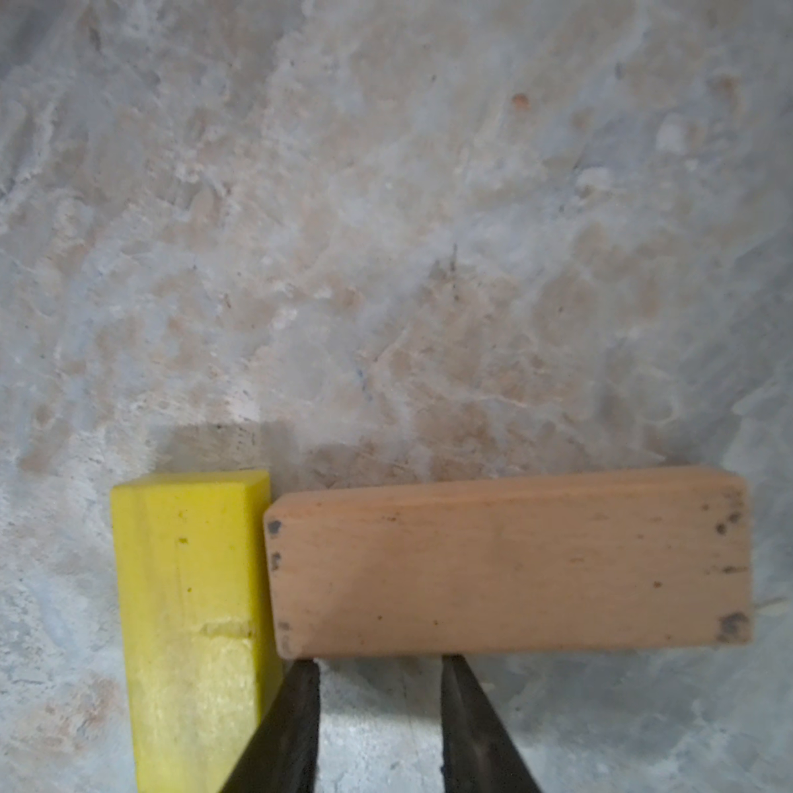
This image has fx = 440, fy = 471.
Sideways adjustment for the yellow block at (201, 659), in mm? A rough figure will do.
Left 36 millimeters.
